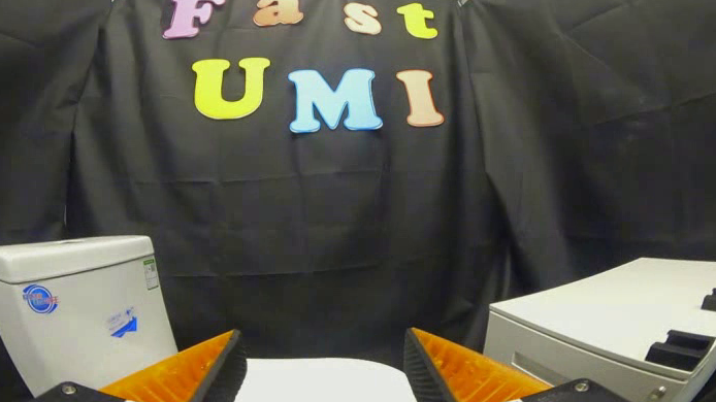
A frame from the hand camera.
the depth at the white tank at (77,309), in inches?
about 12.9 in
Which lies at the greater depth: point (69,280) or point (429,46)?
point (429,46)
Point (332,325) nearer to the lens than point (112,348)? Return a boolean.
false
